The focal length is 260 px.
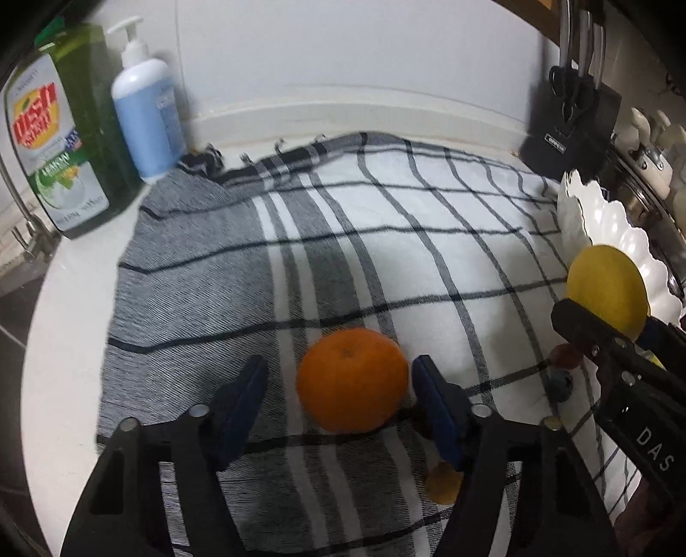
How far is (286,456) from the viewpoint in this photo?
0.347 feet

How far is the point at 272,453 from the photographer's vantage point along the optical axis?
4.15 inches

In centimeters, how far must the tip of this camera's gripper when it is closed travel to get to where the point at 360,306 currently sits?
3.8

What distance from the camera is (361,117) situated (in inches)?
10.57

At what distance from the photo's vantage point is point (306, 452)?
108 millimetres

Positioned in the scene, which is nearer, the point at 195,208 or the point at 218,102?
the point at 195,208

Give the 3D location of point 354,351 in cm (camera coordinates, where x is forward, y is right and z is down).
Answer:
(10.1, 0.6, 2.4)

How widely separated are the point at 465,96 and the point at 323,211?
30.0 centimetres

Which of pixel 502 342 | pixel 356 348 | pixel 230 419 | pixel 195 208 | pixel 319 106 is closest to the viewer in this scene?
pixel 230 419

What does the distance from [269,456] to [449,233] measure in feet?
0.65

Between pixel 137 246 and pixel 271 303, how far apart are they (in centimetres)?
12.5

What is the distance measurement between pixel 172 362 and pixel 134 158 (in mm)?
212

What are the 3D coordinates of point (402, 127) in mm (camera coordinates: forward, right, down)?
(289, 82, -214)

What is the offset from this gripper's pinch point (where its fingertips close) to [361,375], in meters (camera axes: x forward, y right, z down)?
(-0.035, 0.008, -0.003)

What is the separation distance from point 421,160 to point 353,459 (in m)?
0.28

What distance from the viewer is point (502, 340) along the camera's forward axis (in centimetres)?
14.9

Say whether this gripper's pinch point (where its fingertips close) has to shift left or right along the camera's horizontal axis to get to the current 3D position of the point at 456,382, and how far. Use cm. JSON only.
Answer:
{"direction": "right", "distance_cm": 6.6}

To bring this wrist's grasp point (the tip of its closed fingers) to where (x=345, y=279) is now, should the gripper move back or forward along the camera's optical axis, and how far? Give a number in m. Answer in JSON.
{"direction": "forward", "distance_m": 0.034}

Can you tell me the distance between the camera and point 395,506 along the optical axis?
9.4cm

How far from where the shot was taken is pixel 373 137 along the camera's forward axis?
243mm

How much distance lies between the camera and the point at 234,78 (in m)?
0.20

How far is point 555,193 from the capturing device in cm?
26.2

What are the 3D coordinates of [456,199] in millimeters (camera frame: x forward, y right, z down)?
(226, 113, -88)

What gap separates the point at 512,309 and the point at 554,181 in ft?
0.90

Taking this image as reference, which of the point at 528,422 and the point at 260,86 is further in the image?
the point at 260,86

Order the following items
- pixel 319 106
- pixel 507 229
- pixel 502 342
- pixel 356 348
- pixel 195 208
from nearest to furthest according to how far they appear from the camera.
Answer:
pixel 356 348 → pixel 502 342 → pixel 195 208 → pixel 507 229 → pixel 319 106
